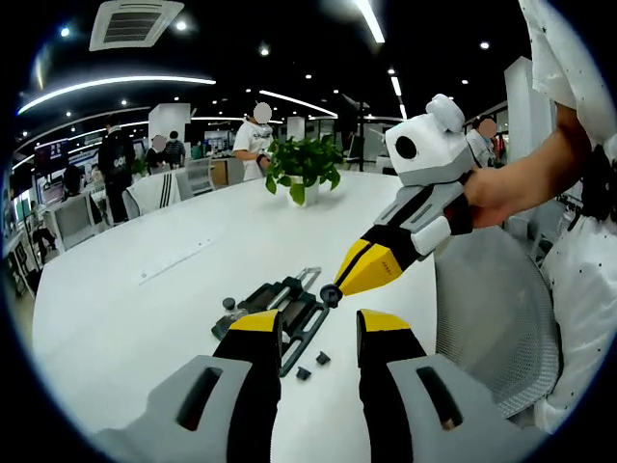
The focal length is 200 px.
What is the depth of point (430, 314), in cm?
29.2
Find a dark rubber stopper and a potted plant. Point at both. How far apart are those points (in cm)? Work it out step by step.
Dark rubber stopper: pixel (331, 294), depth: about 15.2 cm
Potted plant: pixel (303, 164), depth: about 75.4 cm
Gap across the image: about 29.0 cm
Depth gap = 75.4 - 15.2 = 60.2 cm
Total distance = sqrt(gap across the image^2 + depth gap^2) = sqrt(29.0^2 + 60.2^2) = 66.8 cm
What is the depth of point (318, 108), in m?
4.782
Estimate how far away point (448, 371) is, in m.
0.046
